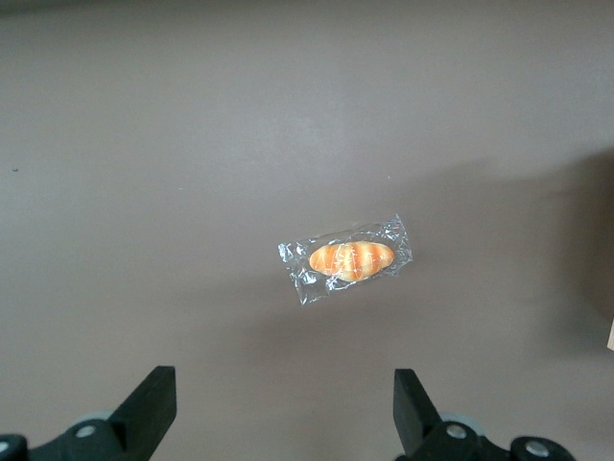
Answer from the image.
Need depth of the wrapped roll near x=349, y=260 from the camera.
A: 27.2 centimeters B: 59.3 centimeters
B
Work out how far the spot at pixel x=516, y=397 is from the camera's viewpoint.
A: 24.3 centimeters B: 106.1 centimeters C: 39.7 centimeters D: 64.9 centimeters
D
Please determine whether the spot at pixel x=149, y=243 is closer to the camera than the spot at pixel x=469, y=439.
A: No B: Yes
A
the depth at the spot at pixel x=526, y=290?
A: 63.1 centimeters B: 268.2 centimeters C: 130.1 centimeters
A
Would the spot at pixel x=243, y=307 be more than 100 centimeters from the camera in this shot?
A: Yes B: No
B
